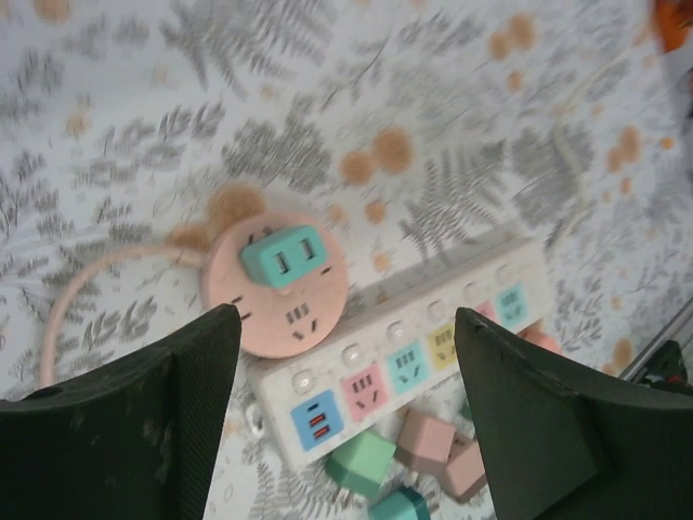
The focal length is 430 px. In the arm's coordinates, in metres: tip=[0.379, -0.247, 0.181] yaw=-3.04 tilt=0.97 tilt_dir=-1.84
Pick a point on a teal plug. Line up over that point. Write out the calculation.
Teal plug: pixel (279, 259)
Spot straight below the gripper: (244, 292)
Offset right in the image ≈ 0.010 m
Offset up in the image ≈ 0.021 m
Image right, in the arm's axes = (cos(yaw), sin(yaw)) = (cos(-3.04), sin(-3.04)) = (-0.995, -0.101)
Image up, in the arm's axes = (-sin(yaw), cos(yaw)) = (0.101, -0.995)
Move = offset right × image right + offset up × image up = 0.010 × (-0.995, -0.101) + 0.021 × (0.101, -0.995) = (-0.008, -0.022) m
Goal = tip + move = (0.379, -0.247) + (-0.008, -0.022) = (0.371, -0.269) m
Distance to move = √((-0.008)² + (-0.022)²) = 0.023 m
Lined up already (within 0.02 m)? 0.023 ≥ 0.02, so no
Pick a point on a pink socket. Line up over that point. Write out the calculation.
Pink socket: pixel (318, 293)
Spot straight below the gripper: (244, 292)
Offset right in the image ≈ 0.054 m
Offset up in the image ≈ -0.002 m
Image right, in the arm's axes = (cos(yaw), sin(yaw)) = (cos(-3.04), sin(-3.04)) = (-0.995, -0.101)
Image up, in the arm's axes = (-sin(yaw), cos(yaw)) = (0.101, -0.995)
Move = offset right × image right + offset up × image up = 0.054 × (-0.995, -0.101) + (-0.002) × (0.101, -0.995) = (-0.054, -0.003) m
Goal = tip + move = (0.379, -0.247) + (-0.054, -0.003) = (0.325, -0.250) m
Distance to move = √((-0.054)² + (-0.003)²) = 0.054 m
Lined up already (within 0.02 m)? 0.054 ≥ 0.02, so no
